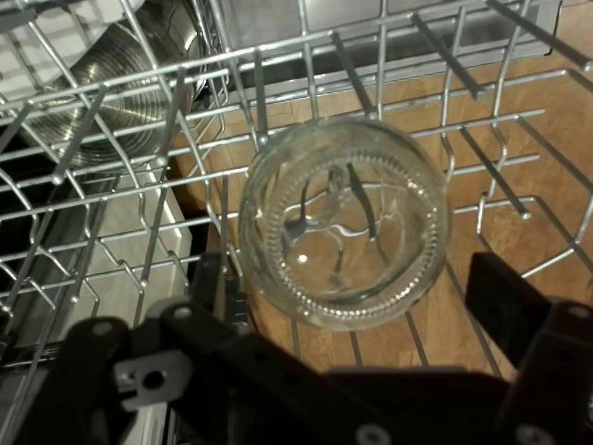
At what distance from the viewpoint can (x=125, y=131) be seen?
0.279m

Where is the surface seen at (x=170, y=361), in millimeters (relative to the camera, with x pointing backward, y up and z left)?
(-110, -34, 31)

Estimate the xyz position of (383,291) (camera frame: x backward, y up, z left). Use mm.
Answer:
(-159, -24, -30)

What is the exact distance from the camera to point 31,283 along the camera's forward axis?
1.210ft

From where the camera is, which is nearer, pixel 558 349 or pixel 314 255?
pixel 558 349

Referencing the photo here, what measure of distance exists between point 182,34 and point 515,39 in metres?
0.381

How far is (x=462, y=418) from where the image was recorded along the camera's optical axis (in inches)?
3.38

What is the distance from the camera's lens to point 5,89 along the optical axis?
276 mm

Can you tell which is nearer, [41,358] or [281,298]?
[281,298]

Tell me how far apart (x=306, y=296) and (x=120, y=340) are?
0.072 meters

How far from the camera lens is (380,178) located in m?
0.153

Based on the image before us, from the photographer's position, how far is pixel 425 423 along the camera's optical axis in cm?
8.4

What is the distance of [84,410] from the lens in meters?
0.080

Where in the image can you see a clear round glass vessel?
(343, 297)

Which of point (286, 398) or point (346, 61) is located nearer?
point (286, 398)

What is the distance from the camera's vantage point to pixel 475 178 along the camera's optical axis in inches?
42.92

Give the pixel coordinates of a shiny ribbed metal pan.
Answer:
[117, 93]

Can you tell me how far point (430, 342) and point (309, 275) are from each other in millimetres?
1444
